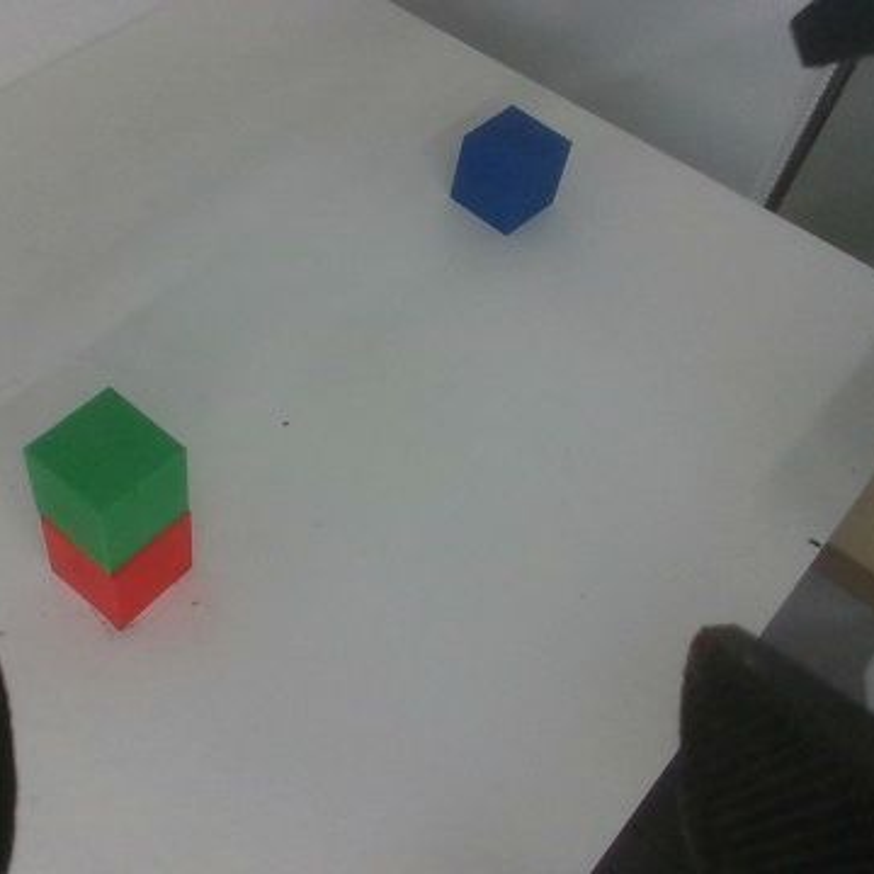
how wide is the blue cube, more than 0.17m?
no
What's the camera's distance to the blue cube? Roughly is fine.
Close to 0.68m.
